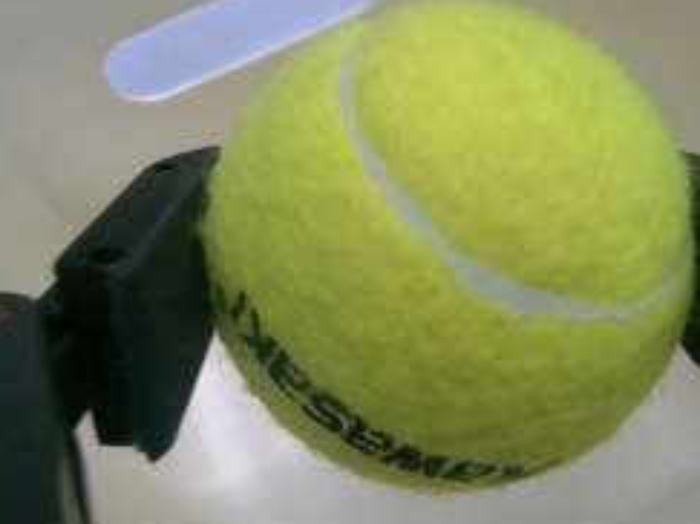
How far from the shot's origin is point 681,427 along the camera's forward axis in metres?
0.215

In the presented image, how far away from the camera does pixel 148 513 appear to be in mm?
227

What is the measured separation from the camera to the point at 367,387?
0.076 metres

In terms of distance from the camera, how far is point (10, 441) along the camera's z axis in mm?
59

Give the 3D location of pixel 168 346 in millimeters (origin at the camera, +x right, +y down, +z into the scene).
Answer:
(-24, 11, 86)

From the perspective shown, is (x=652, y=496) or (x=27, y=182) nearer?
(x=27, y=182)

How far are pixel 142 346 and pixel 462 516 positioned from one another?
17.0cm

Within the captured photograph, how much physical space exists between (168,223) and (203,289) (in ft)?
0.051

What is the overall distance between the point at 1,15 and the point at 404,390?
0.128 metres

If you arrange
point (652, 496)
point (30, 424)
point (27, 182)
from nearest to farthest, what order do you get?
point (30, 424) < point (27, 182) < point (652, 496)

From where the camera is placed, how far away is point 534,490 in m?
0.217

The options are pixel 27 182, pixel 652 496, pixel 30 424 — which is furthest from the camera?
pixel 652 496

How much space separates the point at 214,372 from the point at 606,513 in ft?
0.492

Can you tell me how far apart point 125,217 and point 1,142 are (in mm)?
103

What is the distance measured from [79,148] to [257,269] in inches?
4.95

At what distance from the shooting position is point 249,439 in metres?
0.233

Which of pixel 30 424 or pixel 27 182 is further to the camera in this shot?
pixel 27 182

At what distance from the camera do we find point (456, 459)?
0.079 metres

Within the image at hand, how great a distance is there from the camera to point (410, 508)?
0.219m

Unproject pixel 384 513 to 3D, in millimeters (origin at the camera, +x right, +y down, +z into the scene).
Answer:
(12, 88, 219)

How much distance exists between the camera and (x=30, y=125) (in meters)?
0.170

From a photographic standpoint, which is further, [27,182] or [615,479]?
[615,479]

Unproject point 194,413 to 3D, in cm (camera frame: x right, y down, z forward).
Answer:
(-5.7, 5.6, 23.9)
